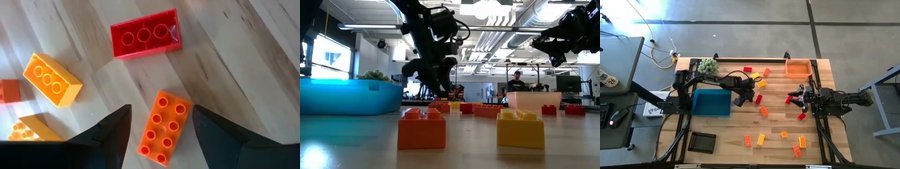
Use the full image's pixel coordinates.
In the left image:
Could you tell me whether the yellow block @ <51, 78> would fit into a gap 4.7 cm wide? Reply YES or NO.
YES
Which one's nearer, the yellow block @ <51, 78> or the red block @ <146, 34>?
red block
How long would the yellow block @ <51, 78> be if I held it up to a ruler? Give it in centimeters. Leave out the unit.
6.8
